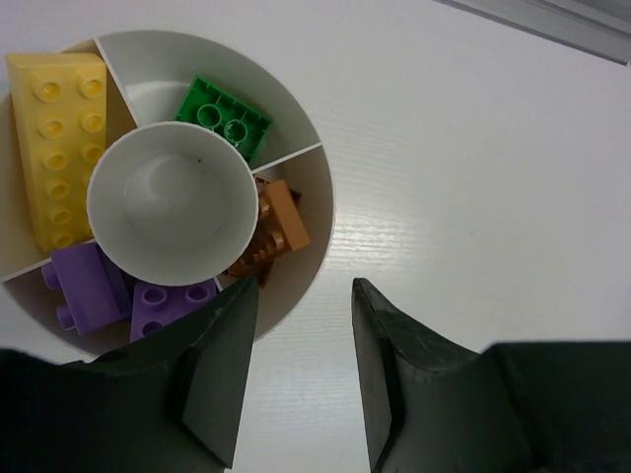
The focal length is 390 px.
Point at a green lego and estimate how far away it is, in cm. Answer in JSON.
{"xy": [209, 107], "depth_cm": 21.3}
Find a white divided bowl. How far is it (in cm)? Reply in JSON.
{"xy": [154, 66], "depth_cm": 19.1}
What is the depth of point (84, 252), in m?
0.141
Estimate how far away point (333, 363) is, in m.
0.303
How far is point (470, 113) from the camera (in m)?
0.324
